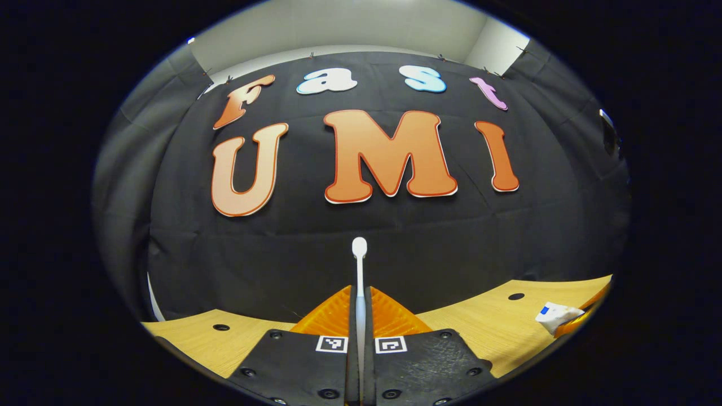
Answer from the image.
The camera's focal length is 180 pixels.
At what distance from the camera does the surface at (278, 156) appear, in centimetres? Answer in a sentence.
In this image, the depth of the surface at (278, 156) is roughly 48.5 centimetres.
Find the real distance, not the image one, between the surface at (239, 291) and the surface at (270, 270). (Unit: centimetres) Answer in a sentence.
The straight-line distance between the surface at (239, 291) and the surface at (270, 270) is 15.8 centimetres.
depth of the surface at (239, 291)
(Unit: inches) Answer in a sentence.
The surface at (239, 291) has a depth from the camera of 16.2 inches.
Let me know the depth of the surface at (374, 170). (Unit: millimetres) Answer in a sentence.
The surface at (374, 170) lies at roughly 476 millimetres from the camera.
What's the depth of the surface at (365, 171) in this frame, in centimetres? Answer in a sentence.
The z-distance from the camera to the surface at (365, 171) is 47.9 centimetres.
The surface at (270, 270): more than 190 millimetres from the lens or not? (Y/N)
Y.
